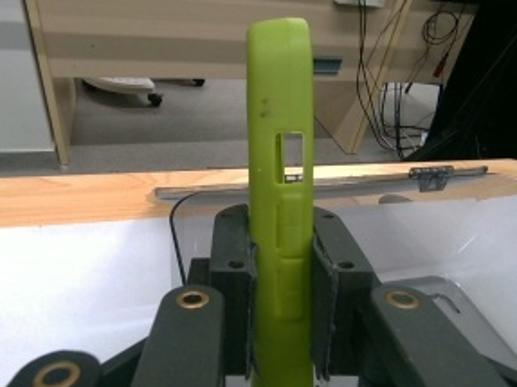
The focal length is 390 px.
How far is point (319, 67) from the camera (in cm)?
141.3
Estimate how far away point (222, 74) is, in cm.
137.6
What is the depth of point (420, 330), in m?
0.063
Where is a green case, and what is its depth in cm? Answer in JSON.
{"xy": [281, 225], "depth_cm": 9.2}
